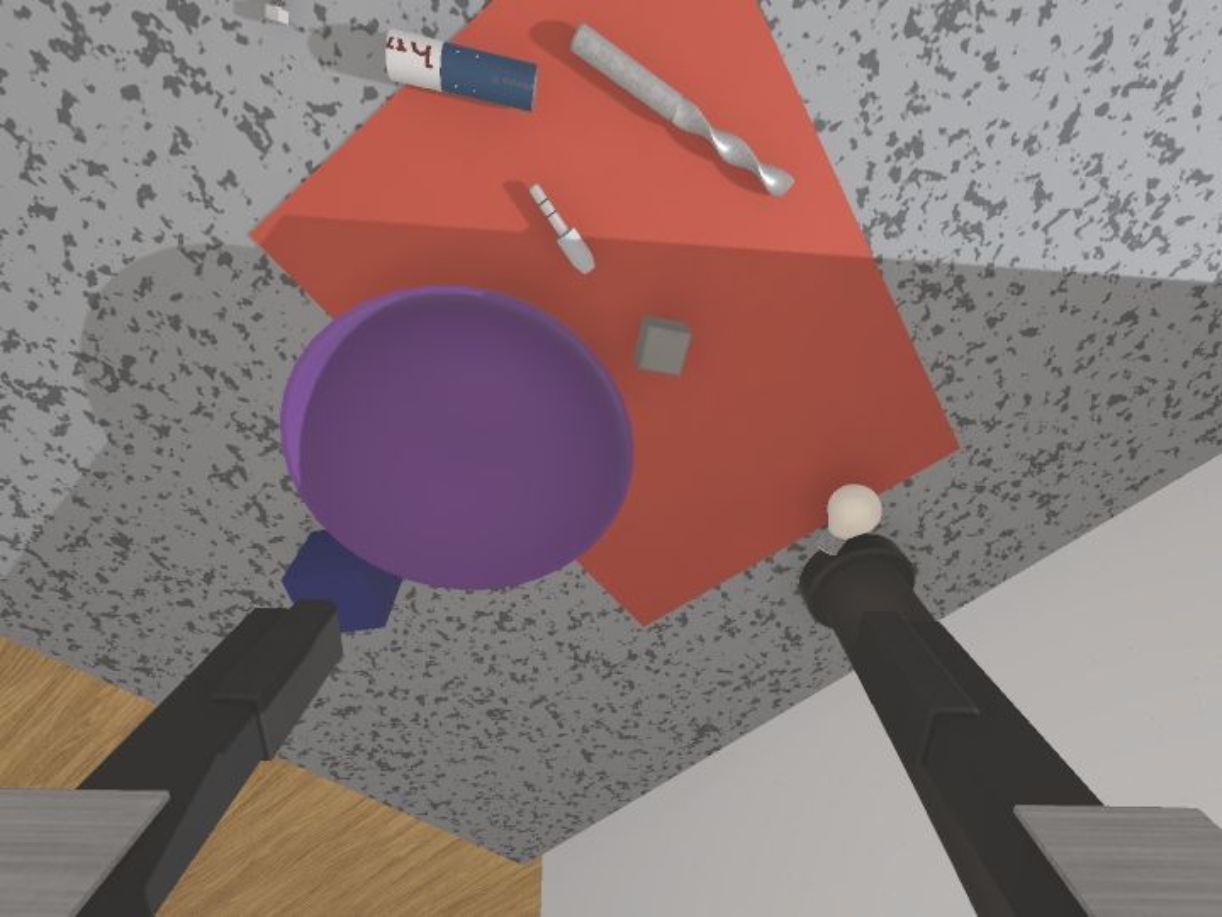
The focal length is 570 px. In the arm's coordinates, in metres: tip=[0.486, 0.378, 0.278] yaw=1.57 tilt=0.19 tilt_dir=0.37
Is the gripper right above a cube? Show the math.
Cube: pixel (662, 345)
Spot straight below the gripper: (576, 291)
Error right in the picture: about 0.051 m
Error up in the picture: about -0.025 m
Picture right, in the arm's axes = (cos(yaw), sin(yaw)) = (cos(1.57), sin(1.57)) = (0.001, 1.000)
Picture up, in the arm's axes = (-sin(yaw), cos(yaw)) = (-1.000, 0.001)
Move = error right * picture right + error up * picture up = 0.051 * (0.001, 1.000) + (-0.025) * (-1.000, 0.001) = (0.025, 0.051) m
Target = tip + move = (0.486, 0.378) + (0.025, 0.051) = (0.511, 0.429) m
Length of the move = sqrt(0.025^2 + 0.051^2) = 0.057 m
Lined up (within 0.02 m)? 0.057 >= 0.02, so no
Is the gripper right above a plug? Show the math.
Plug: pixel (567, 235)
Spot straight below the gripper: (576, 291)
Error right in the picture: about -0.005 m
Error up in the picture: about 0.034 m
Picture right, in the arm's axes = (cos(yaw), sin(yaw)) = (cos(1.57), sin(1.57)) = (0.001, 1.000)
Picture up, in the arm's axes = (-sin(yaw), cos(yaw)) = (-1.000, 0.001)
Move = error right * picture right + error up * picture up = -0.005 * (0.001, 1.000) + 0.034 * (-1.000, 0.001) = (-0.034, -0.005) m
Target = tip + move = (0.486, 0.378) + (-0.034, -0.005) = (0.452, 0.373) m
Length of the move = sqrt((-0.034)^2 + (-0.005)^2) = 0.034 m
Lined up (within 0.02 m)? 0.034 >= 0.02, so no
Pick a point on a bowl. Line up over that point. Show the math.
Bowl: pixel (457, 437)
Spot straight below the gripper: (576, 291)
Error right in the picture: about -0.081 m
Error up in the picture: about -0.098 m
Picture right, in the arm's axes = (cos(yaw), sin(yaw)) = (cos(1.57), sin(1.57)) = (0.001, 1.000)
Picture up, in the arm's axes = (-sin(yaw), cos(yaw)) = (-1.000, 0.001)
Move = error right * picture right + error up * picture up = -0.081 * (0.001, 1.000) + (-0.098) * (-1.000, 0.001) = (0.098, -0.081) m
Target = tip + move = (0.486, 0.378) + (0.098, -0.081) = (0.584, 0.297) m
Length of the move = sqrt(0.098^2 + (-0.081)^2) = 0.127 m
Lined up already (within 0.02 m)? 0.127 >= 0.02, so no
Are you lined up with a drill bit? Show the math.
Drill bit: pixel (672, 106)
Spot straight below the gripper: (576, 291)
Error right in the picture: about 0.049 m
Error up in the picture: about 0.098 m
Picture right, in the arm's axes = (cos(yaw), sin(yaw)) = (cos(1.57), sin(1.57)) = (0.001, 1.000)
Picture up, in the arm's axes = (-sin(yaw), cos(yaw)) = (-1.000, 0.001)
Move = error right * picture right + error up * picture up = 0.049 * (0.001, 1.000) + 0.098 * (-1.000, 0.001) = (-0.098, 0.049) m
Target = tip + move = (0.486, 0.378) + (-0.098, 0.049) = (0.388, 0.427) m
Length of the move = sqrt((-0.098)^2 + 0.049^2) = 0.110 m
Lined up (within 0.02 m)? 0.110 >= 0.02, so no
